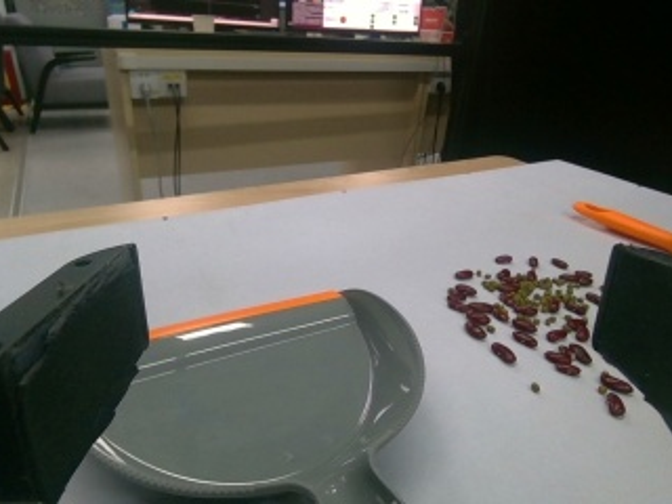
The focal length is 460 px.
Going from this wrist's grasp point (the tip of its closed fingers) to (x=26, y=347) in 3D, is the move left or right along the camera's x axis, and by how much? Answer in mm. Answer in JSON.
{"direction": "left", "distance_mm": 45}

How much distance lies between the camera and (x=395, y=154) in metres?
1.89

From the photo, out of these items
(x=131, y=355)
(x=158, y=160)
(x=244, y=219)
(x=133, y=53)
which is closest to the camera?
(x=131, y=355)

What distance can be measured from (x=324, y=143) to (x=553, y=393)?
5.101 ft

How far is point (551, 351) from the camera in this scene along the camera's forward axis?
11.13 inches

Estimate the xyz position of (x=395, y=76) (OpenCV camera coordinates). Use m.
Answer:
(0.224, -0.662, 1.725)

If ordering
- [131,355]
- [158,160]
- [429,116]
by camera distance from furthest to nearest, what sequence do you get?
[429,116] → [158,160] → [131,355]

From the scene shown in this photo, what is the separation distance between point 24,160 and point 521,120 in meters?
2.67

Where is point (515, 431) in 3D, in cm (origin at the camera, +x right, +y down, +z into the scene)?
(8.9, 8.9, 22.9)

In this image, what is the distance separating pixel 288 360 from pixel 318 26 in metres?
1.61

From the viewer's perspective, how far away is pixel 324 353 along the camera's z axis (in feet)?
0.87

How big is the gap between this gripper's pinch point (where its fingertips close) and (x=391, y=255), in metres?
0.28

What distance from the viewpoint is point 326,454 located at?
0.673ft

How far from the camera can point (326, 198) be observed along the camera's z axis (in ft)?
1.64

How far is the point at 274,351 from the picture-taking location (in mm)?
262

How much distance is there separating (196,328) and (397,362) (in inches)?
4.79

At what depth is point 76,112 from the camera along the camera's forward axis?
344.6cm

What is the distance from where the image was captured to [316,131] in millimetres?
1684

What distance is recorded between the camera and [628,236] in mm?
463

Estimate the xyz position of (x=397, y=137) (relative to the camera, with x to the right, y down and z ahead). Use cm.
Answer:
(24.9, -46.4, 185.8)

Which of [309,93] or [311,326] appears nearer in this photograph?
[311,326]

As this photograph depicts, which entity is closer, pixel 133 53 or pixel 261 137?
pixel 133 53

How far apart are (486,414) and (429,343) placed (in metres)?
0.06

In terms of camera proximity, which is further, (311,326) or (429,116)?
(429,116)

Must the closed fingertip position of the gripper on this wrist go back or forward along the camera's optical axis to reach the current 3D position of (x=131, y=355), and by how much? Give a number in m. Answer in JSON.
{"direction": "back", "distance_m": 0.033}

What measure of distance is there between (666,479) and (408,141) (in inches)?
69.80

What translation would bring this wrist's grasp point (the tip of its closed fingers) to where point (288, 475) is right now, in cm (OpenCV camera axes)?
(-2.7, 9.4, 8.2)
